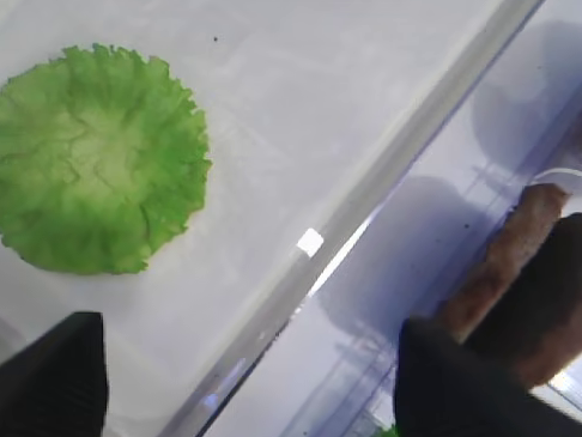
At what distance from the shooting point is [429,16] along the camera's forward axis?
1.071 ft

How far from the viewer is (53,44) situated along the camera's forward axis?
311 mm

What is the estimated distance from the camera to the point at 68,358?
9.7cm

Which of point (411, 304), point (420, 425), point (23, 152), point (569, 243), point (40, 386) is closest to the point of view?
point (40, 386)

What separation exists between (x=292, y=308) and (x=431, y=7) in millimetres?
180

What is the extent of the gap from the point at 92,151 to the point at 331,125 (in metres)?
0.12

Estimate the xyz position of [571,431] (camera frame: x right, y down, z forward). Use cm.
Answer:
(3.7, 2.8, 8.0)

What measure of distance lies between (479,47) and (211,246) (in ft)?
0.59

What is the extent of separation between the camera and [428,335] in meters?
0.11

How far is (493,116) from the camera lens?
32.4 centimetres

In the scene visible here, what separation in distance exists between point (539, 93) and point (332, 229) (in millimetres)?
135

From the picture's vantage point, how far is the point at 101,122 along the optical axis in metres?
0.29

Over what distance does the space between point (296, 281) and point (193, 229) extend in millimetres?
60

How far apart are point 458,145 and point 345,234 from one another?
3.07 inches

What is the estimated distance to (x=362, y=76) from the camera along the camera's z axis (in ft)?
1.05

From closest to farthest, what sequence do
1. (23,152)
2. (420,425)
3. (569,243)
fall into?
(420,425), (569,243), (23,152)

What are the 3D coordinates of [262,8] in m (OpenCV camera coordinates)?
(-0.016, -0.114, 0.321)

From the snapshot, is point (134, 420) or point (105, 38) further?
point (105, 38)

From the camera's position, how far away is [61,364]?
3.69 inches

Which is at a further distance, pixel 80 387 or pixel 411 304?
pixel 411 304

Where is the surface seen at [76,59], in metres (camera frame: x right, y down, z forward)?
(-0.107, -0.080, 0.289)

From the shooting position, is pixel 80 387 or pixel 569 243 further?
pixel 569 243

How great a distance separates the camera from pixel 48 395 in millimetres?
89
